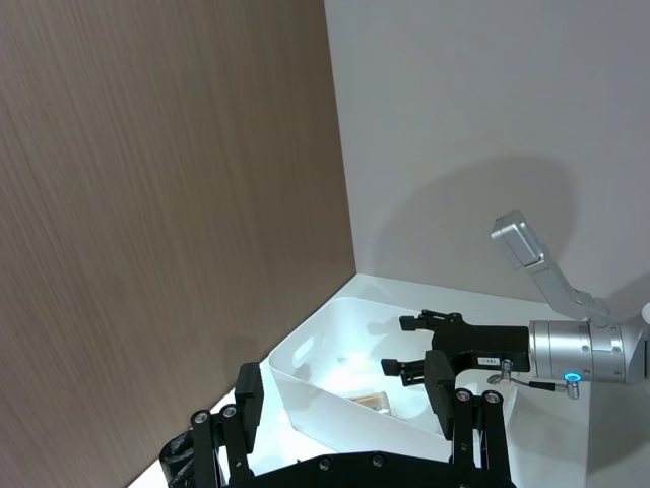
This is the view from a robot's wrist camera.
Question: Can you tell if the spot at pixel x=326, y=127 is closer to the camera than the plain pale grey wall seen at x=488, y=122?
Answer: Nope

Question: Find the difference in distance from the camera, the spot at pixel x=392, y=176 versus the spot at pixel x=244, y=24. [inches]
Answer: By about 9.0 inches.

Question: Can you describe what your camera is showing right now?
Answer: A silver robot arm with a black gripper reaches over a white plastic bin holding a small item, on a white surface between a wood-grain panel and a pale wall, with my own black gripper fingers in the foreground.

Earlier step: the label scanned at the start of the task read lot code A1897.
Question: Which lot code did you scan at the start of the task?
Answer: The lot code I scanned was A1897.

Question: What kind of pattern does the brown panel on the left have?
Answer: It has a fine, streaky wood-grain pattern.

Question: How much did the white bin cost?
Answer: I can't tell the bin's price from a photo.

